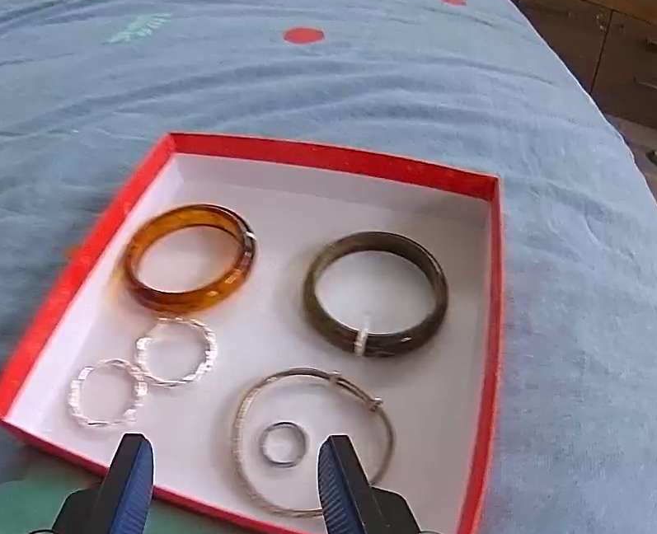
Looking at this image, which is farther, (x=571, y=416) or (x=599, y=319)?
(x=599, y=319)

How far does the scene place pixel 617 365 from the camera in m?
0.233

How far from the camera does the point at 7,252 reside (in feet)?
0.881

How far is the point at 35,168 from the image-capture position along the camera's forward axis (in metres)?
0.326

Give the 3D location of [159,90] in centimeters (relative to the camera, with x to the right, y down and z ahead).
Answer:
(-14.0, -15.7, 40.6)

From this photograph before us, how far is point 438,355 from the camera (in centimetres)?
23.3

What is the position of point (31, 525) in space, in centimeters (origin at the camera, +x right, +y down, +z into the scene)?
(-12.0, 10.7, 16.4)

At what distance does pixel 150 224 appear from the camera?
0.917 ft

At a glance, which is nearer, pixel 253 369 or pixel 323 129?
pixel 253 369

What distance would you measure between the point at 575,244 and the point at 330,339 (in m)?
0.172

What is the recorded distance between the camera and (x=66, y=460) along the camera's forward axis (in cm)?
18.3

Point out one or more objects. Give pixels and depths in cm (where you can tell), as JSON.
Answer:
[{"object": "red box", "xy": [492, 334], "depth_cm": 20.7}, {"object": "dark brown bangle", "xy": [377, 292]}, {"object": "thin silver bangle", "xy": [311, 441]}, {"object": "amber bangle", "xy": [189, 257]}]

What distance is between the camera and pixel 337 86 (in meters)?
0.408

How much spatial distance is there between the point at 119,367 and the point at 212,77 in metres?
0.293

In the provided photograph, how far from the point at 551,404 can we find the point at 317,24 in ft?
1.558

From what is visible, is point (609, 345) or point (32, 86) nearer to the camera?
point (609, 345)

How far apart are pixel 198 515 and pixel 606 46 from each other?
68.05 inches

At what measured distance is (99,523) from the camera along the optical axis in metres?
0.069
